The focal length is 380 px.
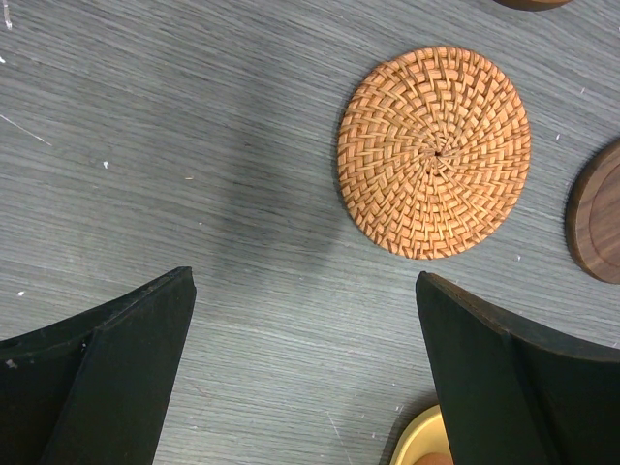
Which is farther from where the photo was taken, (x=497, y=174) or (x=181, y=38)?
(x=497, y=174)

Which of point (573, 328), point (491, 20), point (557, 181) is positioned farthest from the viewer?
point (573, 328)

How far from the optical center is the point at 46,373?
6.5cm

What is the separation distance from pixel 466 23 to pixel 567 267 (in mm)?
153

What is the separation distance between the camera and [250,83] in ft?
0.572

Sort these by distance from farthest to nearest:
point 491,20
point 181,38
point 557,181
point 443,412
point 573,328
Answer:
point 573,328, point 557,181, point 491,20, point 181,38, point 443,412

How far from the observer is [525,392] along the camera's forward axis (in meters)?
0.075

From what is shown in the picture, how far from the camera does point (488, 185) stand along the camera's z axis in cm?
20.0

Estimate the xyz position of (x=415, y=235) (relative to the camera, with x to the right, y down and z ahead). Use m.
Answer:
(0.055, 0.001, 0.199)

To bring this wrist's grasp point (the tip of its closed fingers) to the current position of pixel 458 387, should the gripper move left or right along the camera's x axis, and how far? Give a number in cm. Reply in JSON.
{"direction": "right", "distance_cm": 4.5}

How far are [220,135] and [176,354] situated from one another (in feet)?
0.325

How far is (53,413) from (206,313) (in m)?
0.127

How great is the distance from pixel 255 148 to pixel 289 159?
0.017m

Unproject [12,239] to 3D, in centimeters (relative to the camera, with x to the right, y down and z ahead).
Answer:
(-13.5, 0.3, 16.9)

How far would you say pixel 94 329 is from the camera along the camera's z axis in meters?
0.084

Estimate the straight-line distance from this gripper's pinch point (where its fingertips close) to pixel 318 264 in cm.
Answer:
5.0

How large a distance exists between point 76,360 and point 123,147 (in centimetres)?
12.2

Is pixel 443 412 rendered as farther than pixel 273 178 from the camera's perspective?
No

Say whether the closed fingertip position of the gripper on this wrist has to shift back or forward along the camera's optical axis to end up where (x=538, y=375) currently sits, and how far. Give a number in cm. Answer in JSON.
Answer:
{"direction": "back", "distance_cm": 7.8}

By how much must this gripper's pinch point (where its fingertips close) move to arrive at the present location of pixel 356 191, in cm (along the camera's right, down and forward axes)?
(2.5, -3.8, 3.8)

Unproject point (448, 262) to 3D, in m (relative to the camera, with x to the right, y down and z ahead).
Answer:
(0.077, 0.016, 0.212)

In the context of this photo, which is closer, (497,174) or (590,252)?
(497,174)

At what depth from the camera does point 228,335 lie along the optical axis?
19.8 centimetres

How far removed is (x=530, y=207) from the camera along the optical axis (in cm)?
21.5

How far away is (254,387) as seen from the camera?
0.678 ft

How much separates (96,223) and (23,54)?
0.245 ft

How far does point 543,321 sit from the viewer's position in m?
0.233
